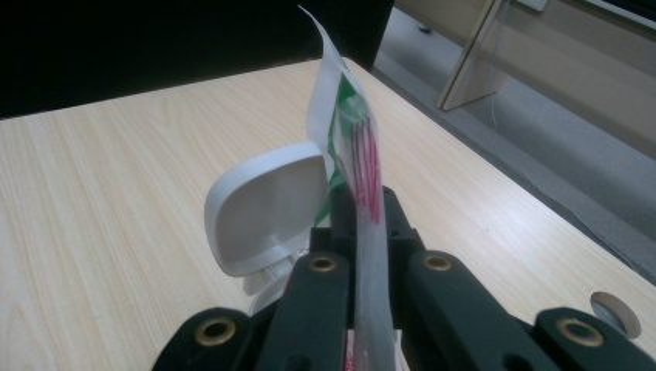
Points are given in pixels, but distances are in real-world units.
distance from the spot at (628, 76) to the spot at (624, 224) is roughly 0.66 metres
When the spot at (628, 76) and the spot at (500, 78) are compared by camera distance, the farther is the spot at (500, 78).
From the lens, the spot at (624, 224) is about 1.47 metres away.
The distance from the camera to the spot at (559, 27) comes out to 1.29 metres.
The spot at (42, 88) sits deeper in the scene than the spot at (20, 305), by 0.35 metres.
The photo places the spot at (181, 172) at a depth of 0.37 metres.
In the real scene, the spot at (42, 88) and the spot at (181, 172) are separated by 0.46 metres, point to point.
